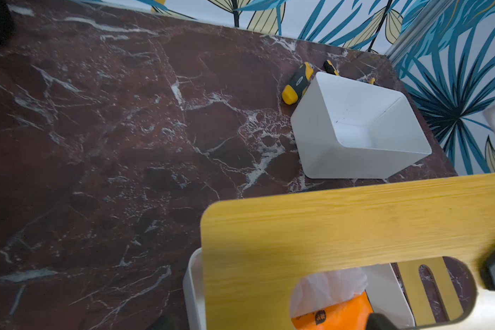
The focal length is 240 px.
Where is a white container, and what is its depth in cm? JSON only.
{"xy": [356, 128], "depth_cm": 50.3}
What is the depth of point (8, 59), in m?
0.280
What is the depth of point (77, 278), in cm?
22.7
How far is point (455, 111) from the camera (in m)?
0.656
